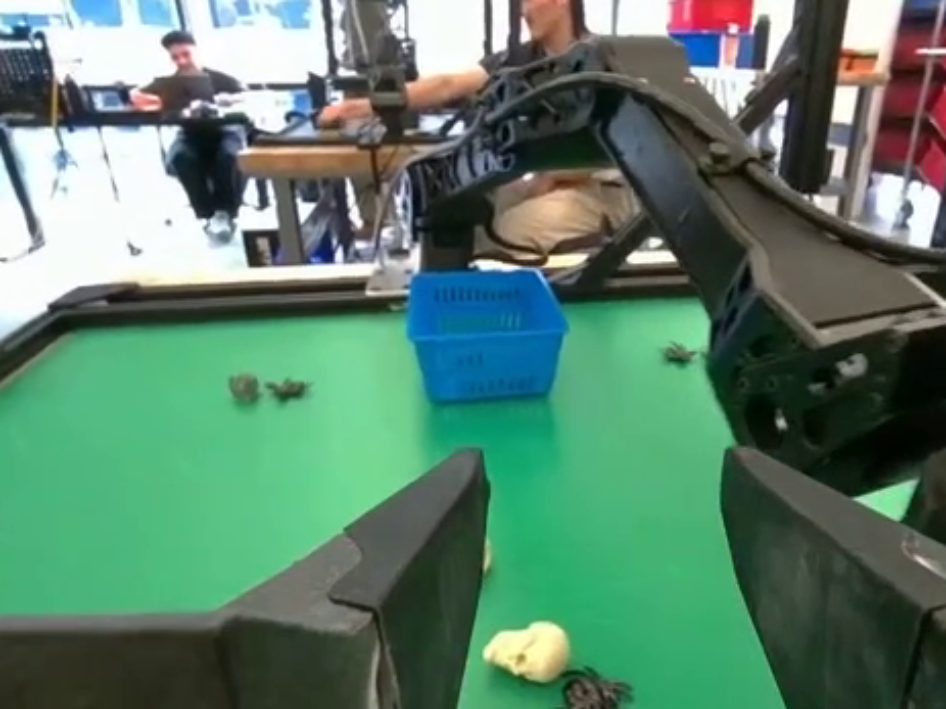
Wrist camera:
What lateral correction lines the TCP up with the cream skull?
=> 0.014m left
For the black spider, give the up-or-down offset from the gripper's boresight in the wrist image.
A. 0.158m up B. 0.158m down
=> B
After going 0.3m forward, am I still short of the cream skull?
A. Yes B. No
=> B
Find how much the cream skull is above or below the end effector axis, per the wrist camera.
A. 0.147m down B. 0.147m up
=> A
